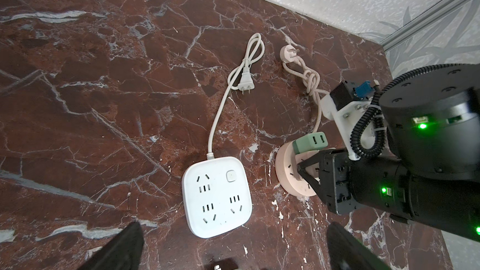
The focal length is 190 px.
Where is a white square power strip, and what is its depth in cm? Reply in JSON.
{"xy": [217, 196], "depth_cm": 27.1}
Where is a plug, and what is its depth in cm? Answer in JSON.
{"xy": [288, 51], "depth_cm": 42.9}
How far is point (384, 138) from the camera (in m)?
0.207
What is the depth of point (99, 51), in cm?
29.3
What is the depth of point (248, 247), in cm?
29.8
